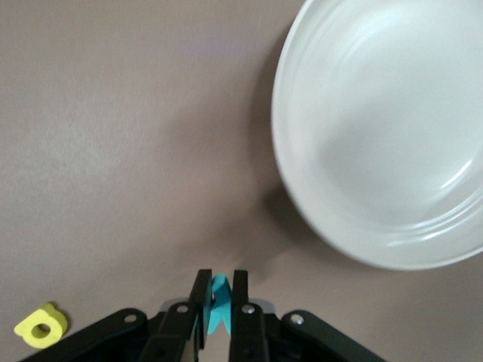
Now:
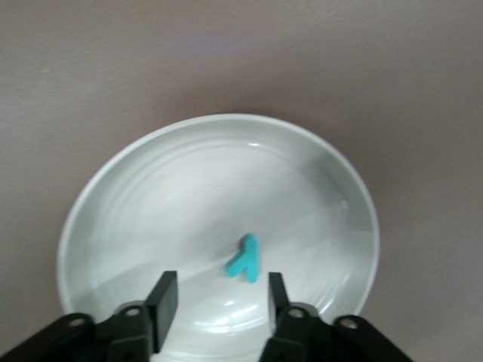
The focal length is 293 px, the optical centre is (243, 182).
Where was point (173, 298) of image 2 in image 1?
on the gripper
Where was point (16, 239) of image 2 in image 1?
[206, 126]
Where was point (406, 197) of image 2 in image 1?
out of view
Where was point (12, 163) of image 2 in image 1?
[198, 43]
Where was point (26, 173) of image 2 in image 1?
[211, 51]
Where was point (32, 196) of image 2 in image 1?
[217, 76]
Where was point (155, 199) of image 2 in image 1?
[335, 56]
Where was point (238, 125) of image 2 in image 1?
out of view
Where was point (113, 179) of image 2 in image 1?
[305, 27]
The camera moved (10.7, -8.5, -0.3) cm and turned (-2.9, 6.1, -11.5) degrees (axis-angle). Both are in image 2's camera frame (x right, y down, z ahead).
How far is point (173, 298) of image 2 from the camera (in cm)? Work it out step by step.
In image 1: it moves with the camera, so can't triangulate
Depth: about 15.2 cm
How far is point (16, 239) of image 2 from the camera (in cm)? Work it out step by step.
In image 1: (206, 126)
Lens distortion: small
Without the rotation = (206, 126) rotated by (2.9, -6.1, 11.5) degrees = (187, 100)
Shift in x = 187 - 16 = 171 px
Pixels from centre = 187 - 243 = -56 px
Depth = (focal length * move right - pixels from centre * move ahead) / shift = (293 * 10.7 - (-56) * (-0.3)) / 171 = (3135.1 - 16.8) / 171 = 3118.3 / 171 = 18.2 cm
